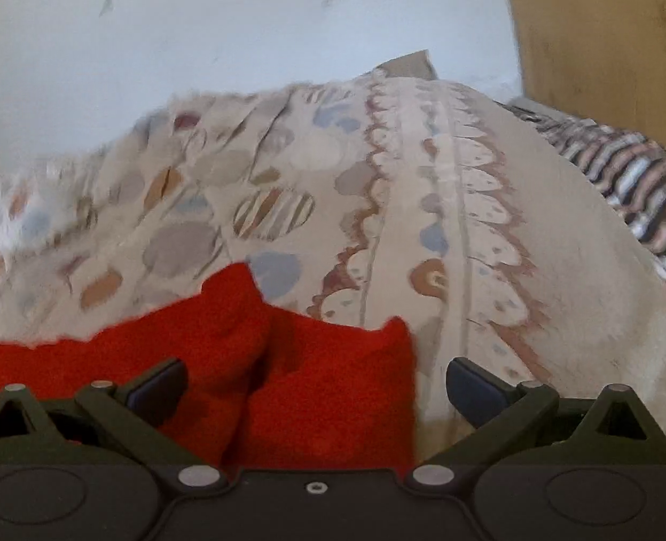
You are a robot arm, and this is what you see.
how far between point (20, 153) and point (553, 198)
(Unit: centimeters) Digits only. 192.8
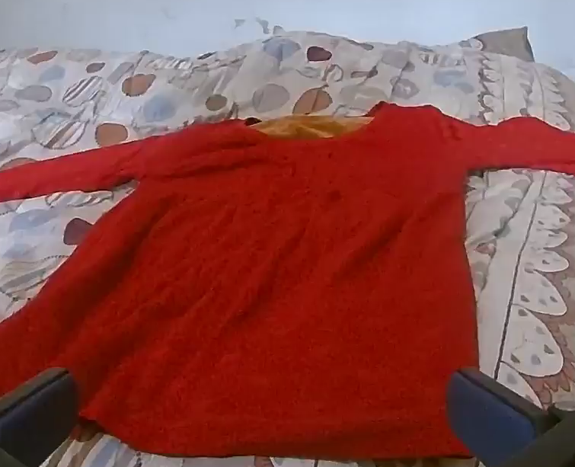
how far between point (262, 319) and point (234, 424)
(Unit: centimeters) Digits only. 8.1
